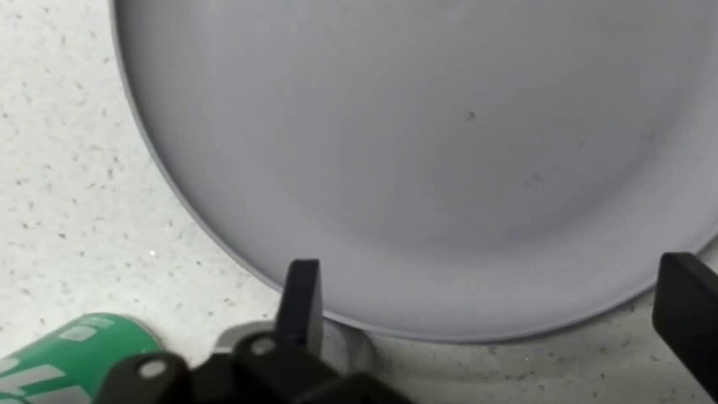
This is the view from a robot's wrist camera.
Can you tell how far the green Sprite can at (51, 389) is from the camera?
21.4 centimeters
Depth estimate for pixel (403, 60), please.
24.9 centimeters
How far back from the lens is pixel (624, 45)?
23.9 centimeters
What's the spatial distance between the green Sprite can at (51, 389) and the round grey plate at (469, 82)?
18.8 centimeters
From the camera, how far is pixel (455, 202)?
25.4 centimeters
what depth is the round grey plate at (469, 82) at
24.8 centimeters
Estimate the camera's range to pixel (286, 73).
25.4 centimeters
Distance, pixel (624, 45) to pixel (604, 329)?
11.4 centimeters
